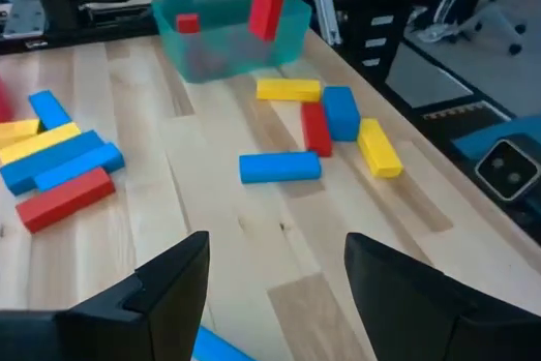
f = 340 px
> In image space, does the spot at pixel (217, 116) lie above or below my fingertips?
Above.
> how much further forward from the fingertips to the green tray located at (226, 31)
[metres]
About 0.328 m.
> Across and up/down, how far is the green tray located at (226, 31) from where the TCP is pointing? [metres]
0.038 m left; 0.095 m up.
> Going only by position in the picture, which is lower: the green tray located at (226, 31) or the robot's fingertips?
The robot's fingertips.
